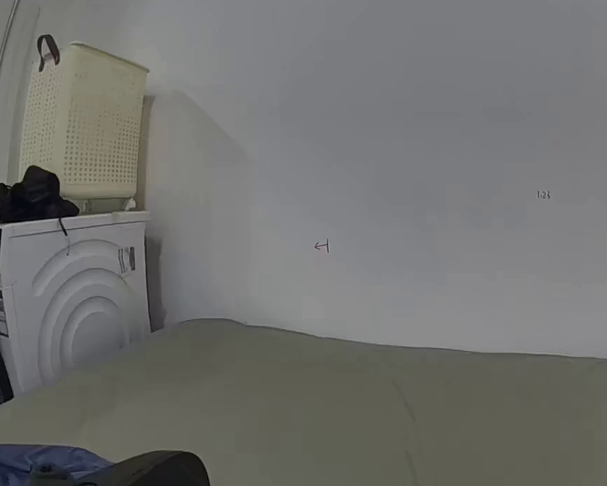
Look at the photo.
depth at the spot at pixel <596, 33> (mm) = 870
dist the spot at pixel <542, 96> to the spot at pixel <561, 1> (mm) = 347
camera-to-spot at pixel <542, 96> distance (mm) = 950
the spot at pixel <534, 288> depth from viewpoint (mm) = 989
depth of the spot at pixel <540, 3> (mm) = 929
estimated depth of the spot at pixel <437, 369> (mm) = 884
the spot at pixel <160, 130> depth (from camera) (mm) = 1416
